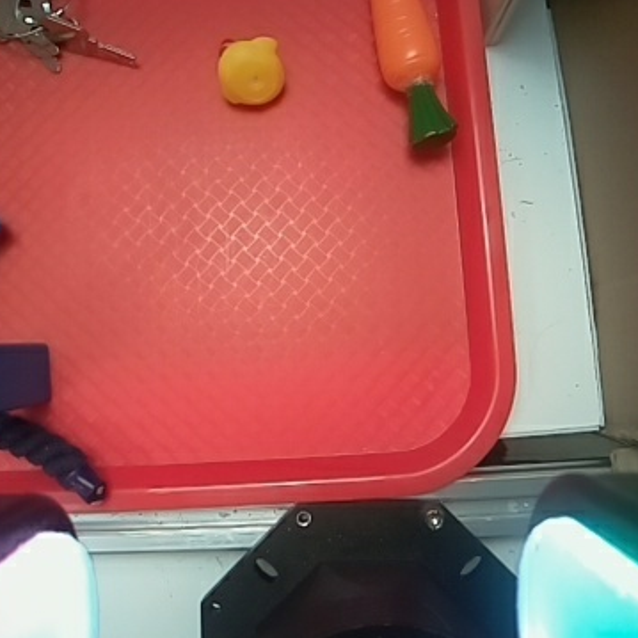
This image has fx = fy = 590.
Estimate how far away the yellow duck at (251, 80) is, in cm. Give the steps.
Real size ≈ 3.2 cm
Endpoints: (251, 38), (251, 105)
Size in pixels = 105 - 38 = 67 px
Distance = focal length * real size / size in pixels = 590 * 3.2 / 67 = 28.2 cm
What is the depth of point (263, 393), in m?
0.286
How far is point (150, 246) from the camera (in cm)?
29.5
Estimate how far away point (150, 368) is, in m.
0.289
